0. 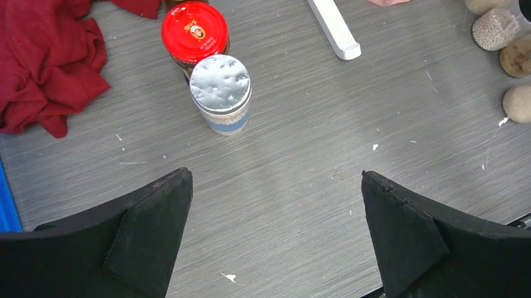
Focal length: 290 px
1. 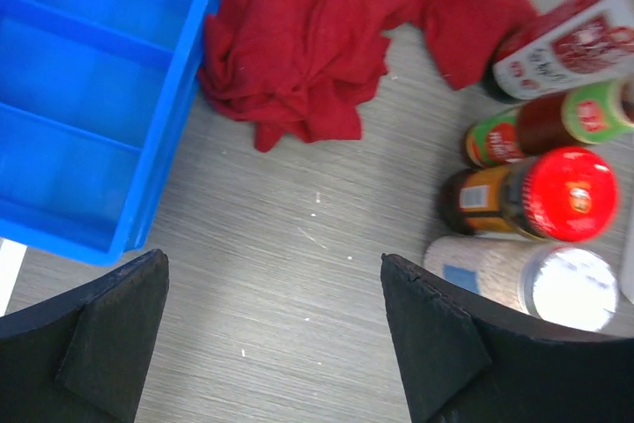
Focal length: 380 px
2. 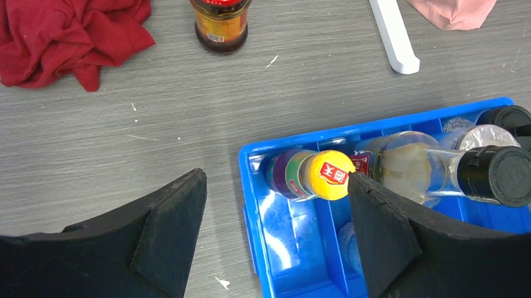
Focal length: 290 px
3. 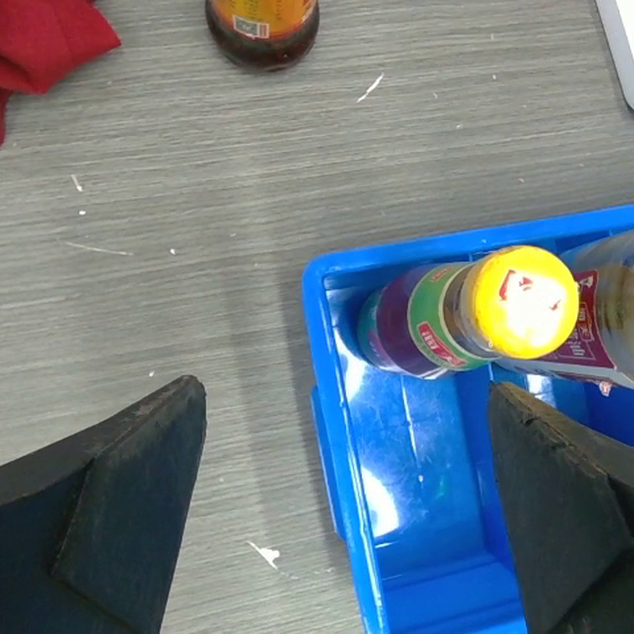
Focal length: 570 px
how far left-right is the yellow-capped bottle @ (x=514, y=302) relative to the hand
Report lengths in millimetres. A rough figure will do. 48 to the right
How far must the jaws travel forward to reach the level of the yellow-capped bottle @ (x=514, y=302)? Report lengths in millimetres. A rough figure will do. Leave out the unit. 25
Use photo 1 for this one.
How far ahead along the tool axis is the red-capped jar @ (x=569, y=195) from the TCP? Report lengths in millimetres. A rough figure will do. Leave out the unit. 90
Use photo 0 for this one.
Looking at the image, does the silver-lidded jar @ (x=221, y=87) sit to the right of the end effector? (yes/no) no
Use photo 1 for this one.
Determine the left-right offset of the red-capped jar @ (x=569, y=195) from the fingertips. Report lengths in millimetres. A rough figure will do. 197 to the right
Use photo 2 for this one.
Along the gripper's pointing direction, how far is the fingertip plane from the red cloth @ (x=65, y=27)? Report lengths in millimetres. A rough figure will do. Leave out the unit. 188
